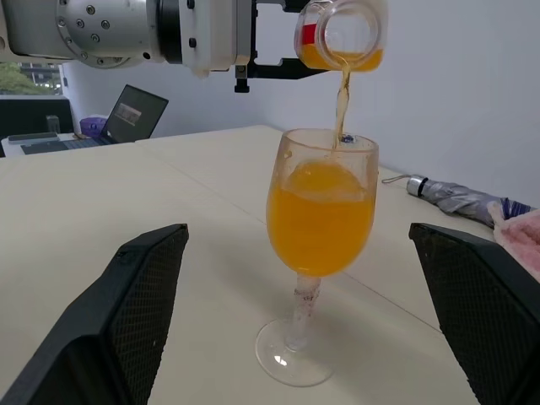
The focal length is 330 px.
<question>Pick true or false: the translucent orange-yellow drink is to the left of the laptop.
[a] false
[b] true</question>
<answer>a</answer>
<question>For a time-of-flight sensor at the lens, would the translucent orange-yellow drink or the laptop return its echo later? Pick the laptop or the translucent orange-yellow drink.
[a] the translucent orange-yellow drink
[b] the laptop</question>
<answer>b</answer>
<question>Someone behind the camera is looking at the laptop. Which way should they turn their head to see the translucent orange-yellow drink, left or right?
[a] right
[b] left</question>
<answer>a</answer>
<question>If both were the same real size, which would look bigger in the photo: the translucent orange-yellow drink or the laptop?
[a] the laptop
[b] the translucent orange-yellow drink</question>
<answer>b</answer>
